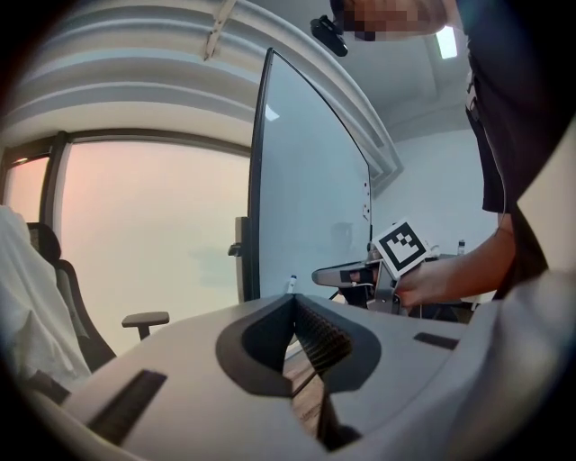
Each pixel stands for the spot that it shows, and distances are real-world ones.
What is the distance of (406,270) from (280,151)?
1.091ft

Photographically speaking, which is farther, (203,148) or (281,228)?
(203,148)

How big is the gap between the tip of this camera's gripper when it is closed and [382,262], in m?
0.13

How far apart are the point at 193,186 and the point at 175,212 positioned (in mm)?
226

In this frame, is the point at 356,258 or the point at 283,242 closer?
the point at 283,242

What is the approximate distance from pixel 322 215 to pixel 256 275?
0.974ft

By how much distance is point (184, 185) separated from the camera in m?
0.80

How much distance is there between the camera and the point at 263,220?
266 mm

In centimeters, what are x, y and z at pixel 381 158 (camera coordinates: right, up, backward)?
(119.4, 91.6, -148.0)

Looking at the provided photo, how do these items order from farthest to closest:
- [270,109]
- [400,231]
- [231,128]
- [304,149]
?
[231,128], [304,149], [270,109], [400,231]

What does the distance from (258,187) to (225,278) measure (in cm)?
98.6

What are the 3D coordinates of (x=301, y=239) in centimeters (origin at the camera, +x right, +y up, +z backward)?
(2.9, -3.1, -35.9)

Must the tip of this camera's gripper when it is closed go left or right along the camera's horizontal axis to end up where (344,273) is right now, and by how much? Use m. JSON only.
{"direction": "right", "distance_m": 0.078}

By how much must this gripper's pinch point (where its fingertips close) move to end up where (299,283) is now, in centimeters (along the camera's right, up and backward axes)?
(1.7, -9.7, -24.7)

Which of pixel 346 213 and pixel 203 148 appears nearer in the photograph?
pixel 346 213

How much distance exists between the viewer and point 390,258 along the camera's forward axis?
159 millimetres

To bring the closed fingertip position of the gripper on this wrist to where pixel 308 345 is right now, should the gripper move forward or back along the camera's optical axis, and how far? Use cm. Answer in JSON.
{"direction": "back", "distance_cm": 3.2}

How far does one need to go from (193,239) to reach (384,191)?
2.51 meters

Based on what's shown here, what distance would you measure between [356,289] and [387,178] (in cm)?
233.2

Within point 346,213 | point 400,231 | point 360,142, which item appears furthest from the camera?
point 360,142

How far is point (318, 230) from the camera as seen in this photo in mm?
427

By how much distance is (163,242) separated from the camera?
71.4 cm

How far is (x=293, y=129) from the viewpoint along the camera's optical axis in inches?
13.00

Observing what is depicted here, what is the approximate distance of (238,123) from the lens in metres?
0.73

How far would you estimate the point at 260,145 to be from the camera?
0.25m

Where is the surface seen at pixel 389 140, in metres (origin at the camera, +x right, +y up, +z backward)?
(1.011, 0.906, -1.061)

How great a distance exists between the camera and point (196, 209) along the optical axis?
86.1cm
